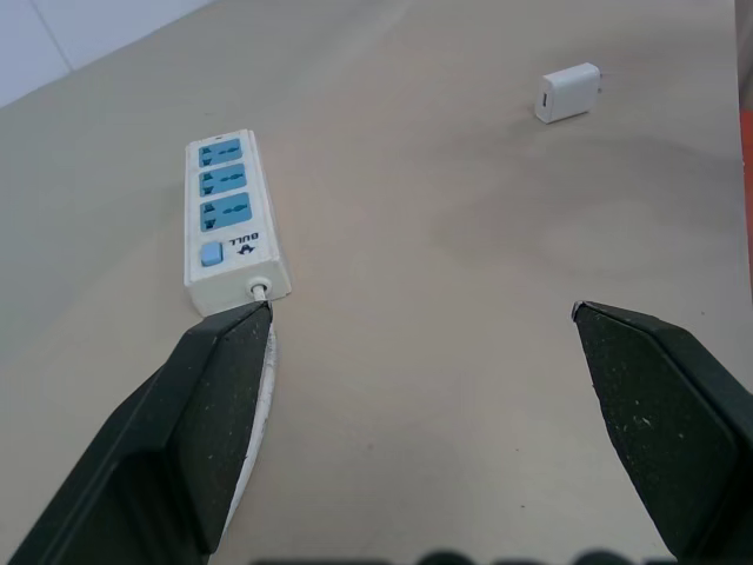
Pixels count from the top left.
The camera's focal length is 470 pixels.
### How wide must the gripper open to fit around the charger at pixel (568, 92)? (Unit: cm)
around 3.7cm

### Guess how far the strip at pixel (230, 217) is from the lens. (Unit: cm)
around 27.2cm

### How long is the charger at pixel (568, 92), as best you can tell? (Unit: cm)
around 5.2cm

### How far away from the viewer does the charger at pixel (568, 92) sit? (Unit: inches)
around 14.2in

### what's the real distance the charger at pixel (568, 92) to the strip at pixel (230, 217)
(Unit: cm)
around 27.8cm

